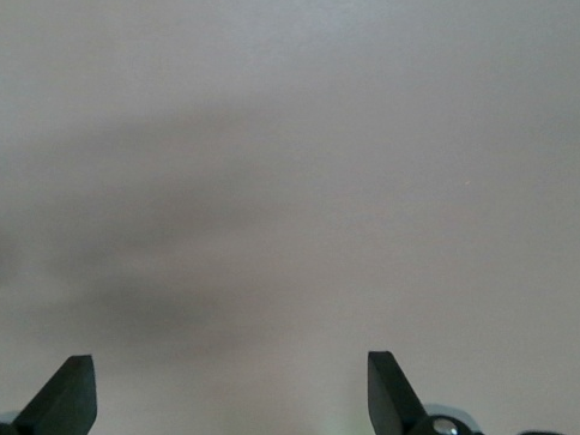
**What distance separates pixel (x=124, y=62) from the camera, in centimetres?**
The camera is 47.5 centimetres from pixel (x=124, y=62).

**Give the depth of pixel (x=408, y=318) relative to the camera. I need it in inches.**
It's 24.1 inches away.

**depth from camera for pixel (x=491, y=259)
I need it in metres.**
It's 0.593 metres away.

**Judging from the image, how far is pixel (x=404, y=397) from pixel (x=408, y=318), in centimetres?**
That's roughly 51.0 centimetres.

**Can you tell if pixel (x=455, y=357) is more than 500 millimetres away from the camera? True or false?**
true

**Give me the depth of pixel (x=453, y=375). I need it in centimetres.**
64.8 centimetres, roughly.

